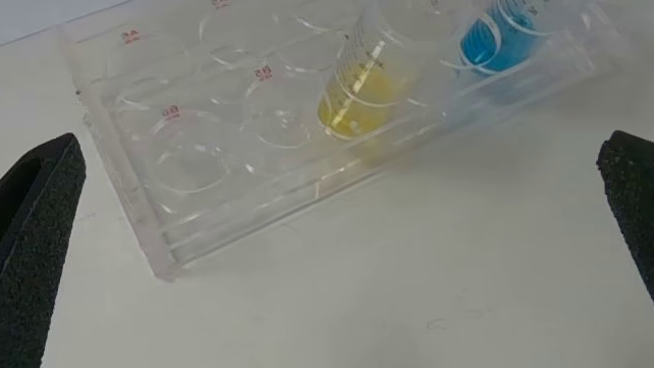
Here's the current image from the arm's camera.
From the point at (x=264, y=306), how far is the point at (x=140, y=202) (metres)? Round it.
approx. 0.07 m
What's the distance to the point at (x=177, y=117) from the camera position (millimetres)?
approx. 304 mm
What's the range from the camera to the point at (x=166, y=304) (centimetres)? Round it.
approx. 27 cm
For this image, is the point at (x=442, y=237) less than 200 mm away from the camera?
no
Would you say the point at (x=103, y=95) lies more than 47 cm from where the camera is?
no
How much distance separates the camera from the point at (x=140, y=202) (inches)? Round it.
approx. 11 in
